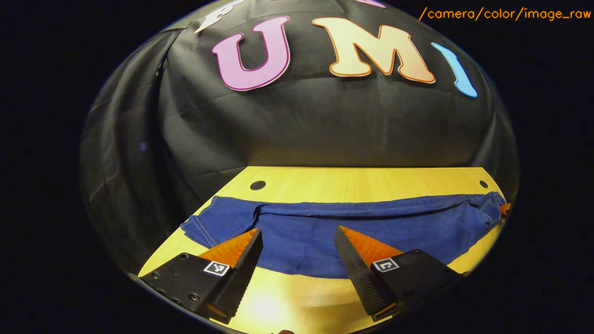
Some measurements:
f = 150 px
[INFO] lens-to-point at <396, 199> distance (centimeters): 29.9
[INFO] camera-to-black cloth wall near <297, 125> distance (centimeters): 42.7
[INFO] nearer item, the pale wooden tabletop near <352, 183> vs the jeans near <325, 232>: jeans
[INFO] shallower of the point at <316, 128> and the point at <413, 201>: point at <413, 201>
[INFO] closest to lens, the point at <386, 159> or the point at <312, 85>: point at <312, 85>
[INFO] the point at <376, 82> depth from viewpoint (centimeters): 28.4
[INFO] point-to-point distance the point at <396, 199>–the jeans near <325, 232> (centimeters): 20.6
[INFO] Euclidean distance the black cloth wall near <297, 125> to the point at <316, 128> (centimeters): 5.8
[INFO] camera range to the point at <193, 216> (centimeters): 31.3
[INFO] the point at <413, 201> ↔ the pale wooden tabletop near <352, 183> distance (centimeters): 18.3
